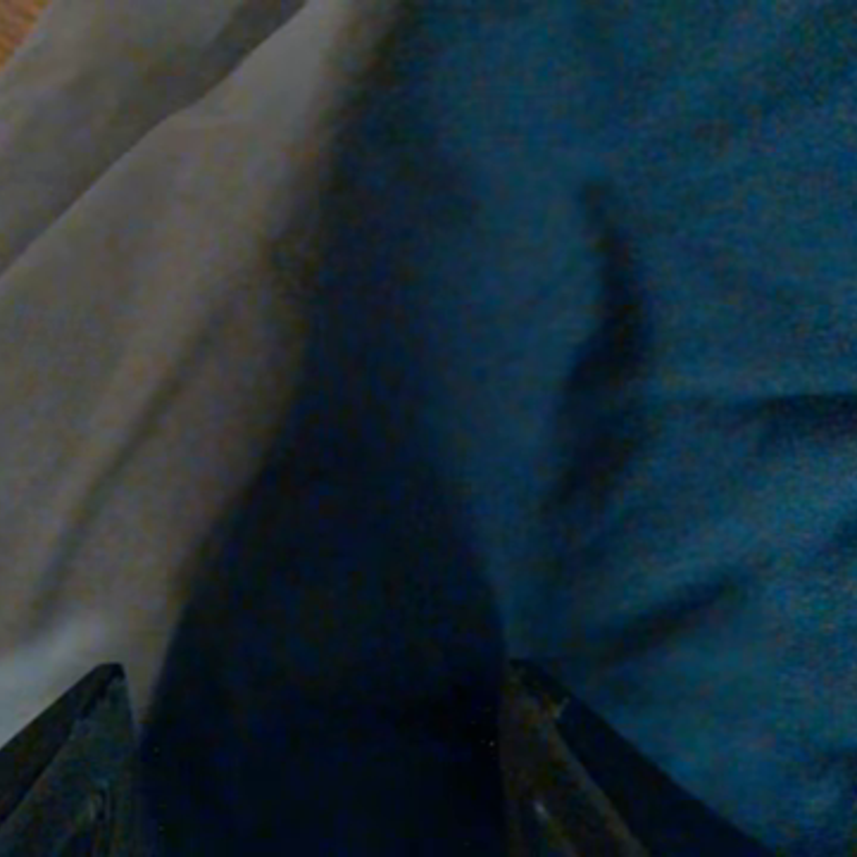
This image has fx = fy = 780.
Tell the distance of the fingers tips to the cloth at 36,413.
66 mm.

